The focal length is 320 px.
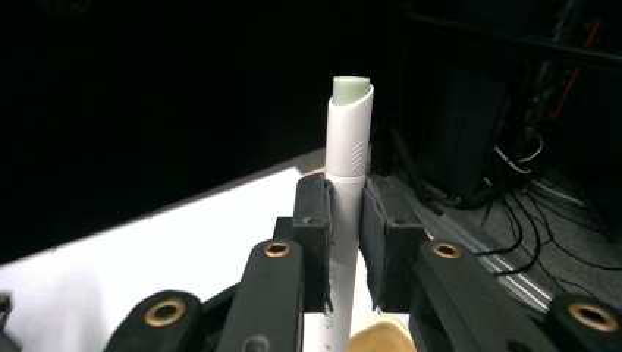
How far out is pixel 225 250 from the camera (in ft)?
1.40

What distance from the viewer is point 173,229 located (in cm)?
46.2

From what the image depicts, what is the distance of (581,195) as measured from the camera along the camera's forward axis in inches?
49.90

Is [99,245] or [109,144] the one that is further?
[109,144]

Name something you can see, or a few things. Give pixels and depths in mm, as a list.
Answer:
- marker (348, 167): 85 mm

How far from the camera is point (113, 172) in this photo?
3.047 feet

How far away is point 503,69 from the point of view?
101.9 cm

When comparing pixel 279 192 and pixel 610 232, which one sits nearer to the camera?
pixel 279 192

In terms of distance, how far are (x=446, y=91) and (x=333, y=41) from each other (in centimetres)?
47.3

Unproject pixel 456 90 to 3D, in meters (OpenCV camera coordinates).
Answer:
(0.543, -0.318, 1.179)

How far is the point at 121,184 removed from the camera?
0.96 metres

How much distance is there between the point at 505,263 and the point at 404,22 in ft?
3.11

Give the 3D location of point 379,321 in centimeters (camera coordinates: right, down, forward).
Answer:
(4.7, 10.1, 21.9)

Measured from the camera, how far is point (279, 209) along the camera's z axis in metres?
0.48

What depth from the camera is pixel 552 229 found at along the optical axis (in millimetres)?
1262

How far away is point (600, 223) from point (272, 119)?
1.27 m

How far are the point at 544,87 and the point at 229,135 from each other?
1.25 metres

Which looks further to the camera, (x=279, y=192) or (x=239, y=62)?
(x=239, y=62)
